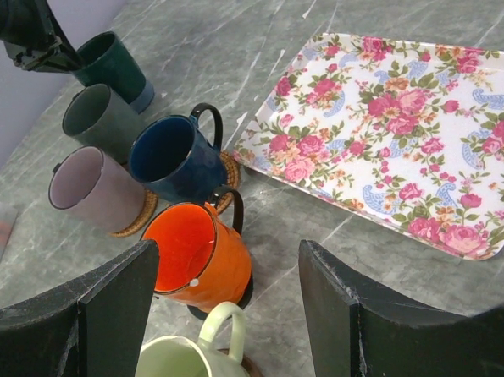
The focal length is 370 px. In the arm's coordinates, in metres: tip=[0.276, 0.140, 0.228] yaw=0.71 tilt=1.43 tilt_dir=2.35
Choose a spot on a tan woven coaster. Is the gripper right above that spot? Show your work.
Tan woven coaster: at (231, 165)
Spot straight below the gripper: (344, 341)
Offset right in the picture ≈ -0.109 m
Offset up in the picture ≈ 0.217 m
Picture right, in the arm's axes = (cos(yaw), sin(yaw)) = (cos(0.71), sin(0.71)) = (0.758, 0.652)
Picture up, in the arm's axes = (-sin(yaw), cos(yaw)) = (-0.652, 0.758)
Move = offset right × picture right + offset up × picture up = -0.109 × (0.758, 0.652) + 0.217 × (-0.652, 0.758) = (-0.224, 0.093) m
New position = tip + move = (0.276, 0.140) + (-0.224, 0.093) = (0.052, 0.233) m
Length of the move = √((-0.224)² + 0.093²) = 0.243 m
Lined up (within 0.02 m)? 0.243 ≥ 0.02, so no
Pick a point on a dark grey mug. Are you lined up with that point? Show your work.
Dark grey mug: at (102, 122)
Spot straight below the gripper: (344, 341)
Offset right in the picture ≈ -0.257 m
Offset up in the picture ≈ 0.273 m
Picture right, in the arm's axes = (cos(yaw), sin(yaw)) = (cos(0.71), sin(0.71)) = (0.758, 0.652)
Picture up, in the arm's axes = (-sin(yaw), cos(yaw)) = (-0.652, 0.758)
Move = offset right × picture right + offset up × picture up = -0.257 × (0.758, 0.652) + 0.273 × (-0.652, 0.758) = (-0.373, 0.039) m
New position = tip + move = (0.276, 0.140) + (-0.373, 0.039) = (-0.097, 0.179) m
Length of the move = √((-0.373)² + 0.039²) = 0.375 m
Lined up (within 0.02 m)? 0.375 ≥ 0.02, so no
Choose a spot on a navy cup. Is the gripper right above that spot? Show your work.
Navy cup: at (171, 145)
Spot straight below the gripper: (344, 341)
Offset right in the picture ≈ -0.163 m
Offset up in the picture ≈ 0.226 m
Picture right, in the arm's axes = (cos(yaw), sin(yaw)) = (cos(0.71), sin(0.71)) = (0.758, 0.652)
Picture up, in the arm's axes = (-sin(yaw), cos(yaw)) = (-0.652, 0.758)
Move = offset right × picture right + offset up × picture up = -0.163 × (0.758, 0.652) + 0.226 × (-0.652, 0.758) = (-0.271, 0.065) m
New position = tip + move = (0.276, 0.140) + (-0.271, 0.065) = (0.005, 0.205) m
Length of the move = √((-0.271)² + 0.065²) = 0.279 m
Lined up (within 0.02 m)? 0.279 ≥ 0.02, so no
